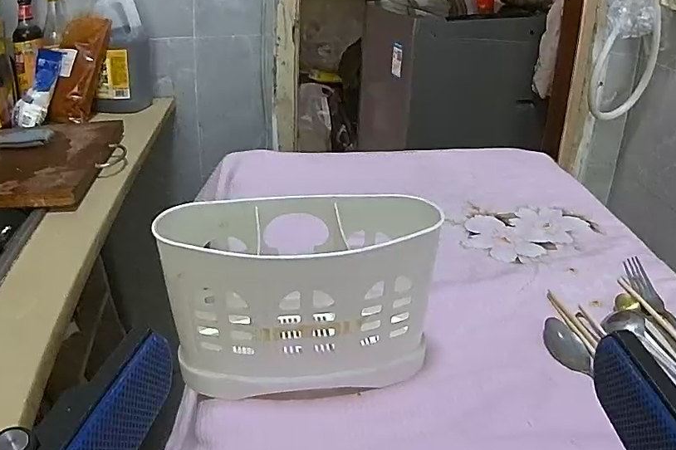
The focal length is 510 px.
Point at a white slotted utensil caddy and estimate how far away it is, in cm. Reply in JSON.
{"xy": [301, 299], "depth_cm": 30.2}
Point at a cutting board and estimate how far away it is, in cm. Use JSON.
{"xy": [10, 174], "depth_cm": 53.9}
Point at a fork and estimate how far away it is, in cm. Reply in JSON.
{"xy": [641, 278], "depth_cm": 48.4}
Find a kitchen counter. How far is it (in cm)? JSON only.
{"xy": [60, 274], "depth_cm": 41.9}
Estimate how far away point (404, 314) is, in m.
0.342
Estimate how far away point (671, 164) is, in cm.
102.6
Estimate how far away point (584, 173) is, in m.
1.239
